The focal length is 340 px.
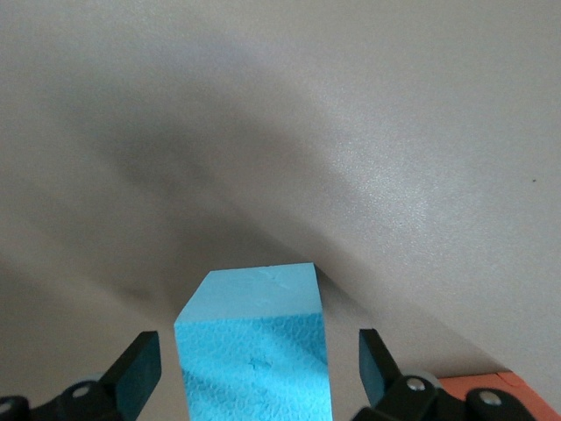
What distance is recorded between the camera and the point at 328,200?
0.181 metres

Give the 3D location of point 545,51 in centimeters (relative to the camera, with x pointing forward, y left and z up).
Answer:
(16.4, -12.8, 7.8)

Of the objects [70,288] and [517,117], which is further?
[70,288]

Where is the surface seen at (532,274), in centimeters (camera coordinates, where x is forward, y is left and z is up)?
(18.3, -13.6, -3.4)

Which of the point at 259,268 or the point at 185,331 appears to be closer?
the point at 185,331

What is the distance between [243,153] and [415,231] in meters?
0.101

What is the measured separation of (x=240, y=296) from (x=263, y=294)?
10 millimetres

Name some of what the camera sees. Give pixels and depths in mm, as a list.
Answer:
- light blue block [255,352]: 131 mm
- orange cube [515,386]: 182 mm

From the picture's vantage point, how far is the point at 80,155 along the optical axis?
0.181 m

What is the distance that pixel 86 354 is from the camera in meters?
0.202

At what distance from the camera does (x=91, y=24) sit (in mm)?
170

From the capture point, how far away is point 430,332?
0.191m

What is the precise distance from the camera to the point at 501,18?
0.162 m

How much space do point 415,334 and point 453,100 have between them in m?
0.128

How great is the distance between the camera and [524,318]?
0.188m

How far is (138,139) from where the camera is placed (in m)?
0.179

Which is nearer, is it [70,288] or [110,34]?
[110,34]

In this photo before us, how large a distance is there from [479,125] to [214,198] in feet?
0.467
